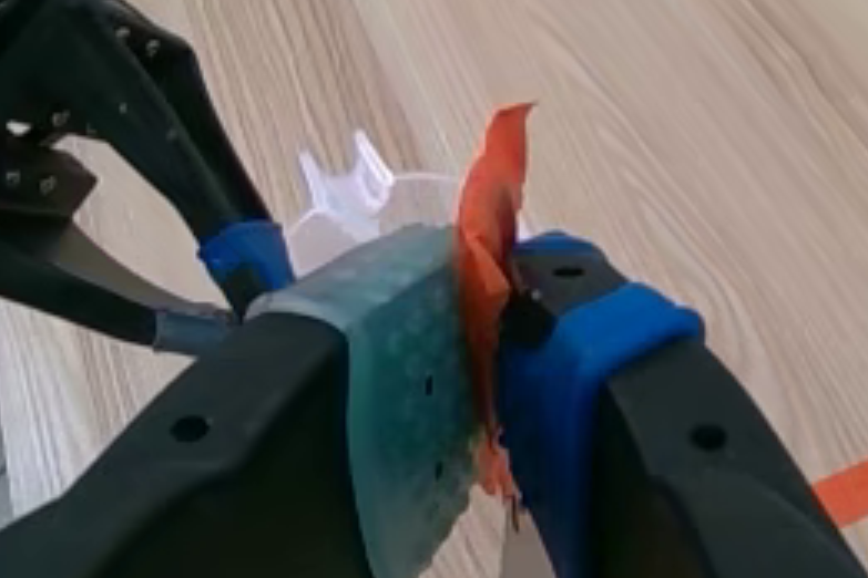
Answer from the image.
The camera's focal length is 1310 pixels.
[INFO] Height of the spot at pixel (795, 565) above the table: 35.8 cm
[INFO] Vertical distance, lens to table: 43.0 cm
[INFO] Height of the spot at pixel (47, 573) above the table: 36.6 cm
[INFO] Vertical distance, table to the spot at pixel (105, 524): 36.3 cm
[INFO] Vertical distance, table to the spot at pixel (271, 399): 35.4 cm
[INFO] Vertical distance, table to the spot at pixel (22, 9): 24.2 cm
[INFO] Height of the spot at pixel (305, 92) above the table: 0.0 cm
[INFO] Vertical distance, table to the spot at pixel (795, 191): 0.0 cm
